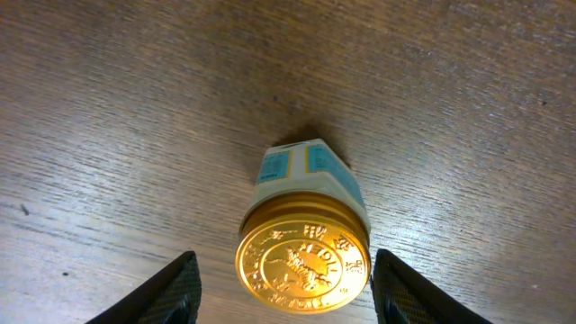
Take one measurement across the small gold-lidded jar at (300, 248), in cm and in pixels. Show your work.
Actual size ≈ 3.5 cm
Edge pixels: (241, 239), (370, 259)
Apparent size = sqrt((370 - 241)^2 + (259 - 239)^2) = 131 px
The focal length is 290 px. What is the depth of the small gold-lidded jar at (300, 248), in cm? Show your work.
Distance = focal length * actual size / apparent size = 290 * 3.5 / 131 = 7.7 cm
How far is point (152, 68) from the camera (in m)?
0.111
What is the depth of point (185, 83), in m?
0.113
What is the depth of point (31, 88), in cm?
11.8
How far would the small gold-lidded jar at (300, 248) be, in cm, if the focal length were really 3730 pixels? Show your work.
Distance = focal length * actual size / apparent size = 3730 * 3.5 / 131 = 99.7 cm
